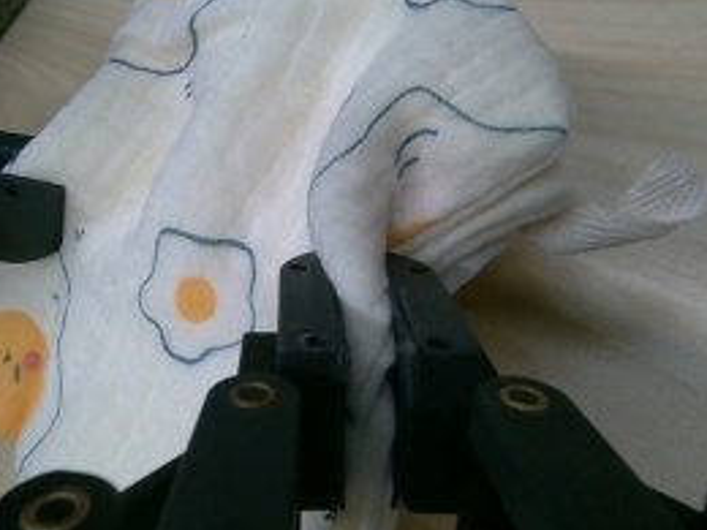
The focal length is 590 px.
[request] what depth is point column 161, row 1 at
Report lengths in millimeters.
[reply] Point column 161, row 1 sits about 140 millimeters away.
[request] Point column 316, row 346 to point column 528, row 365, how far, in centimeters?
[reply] They're about 7.3 centimeters apart.
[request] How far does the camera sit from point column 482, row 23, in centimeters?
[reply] I'd say 9.2 centimeters.
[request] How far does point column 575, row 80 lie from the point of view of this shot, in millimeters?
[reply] 153 millimeters or so.
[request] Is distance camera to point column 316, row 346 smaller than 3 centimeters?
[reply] no
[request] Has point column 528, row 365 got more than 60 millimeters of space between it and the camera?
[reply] yes
